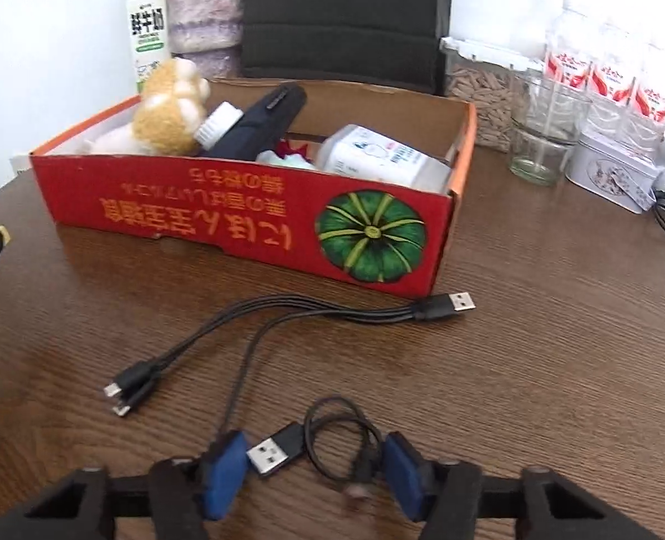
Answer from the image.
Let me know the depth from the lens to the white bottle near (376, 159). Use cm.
26.7 cm

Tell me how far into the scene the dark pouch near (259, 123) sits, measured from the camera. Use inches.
11.0 in

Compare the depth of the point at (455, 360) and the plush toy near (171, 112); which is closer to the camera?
The point at (455, 360)

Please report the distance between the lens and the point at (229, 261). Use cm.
26.2 cm

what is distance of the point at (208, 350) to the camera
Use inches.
7.9 in

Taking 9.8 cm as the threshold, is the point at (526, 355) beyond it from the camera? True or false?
True

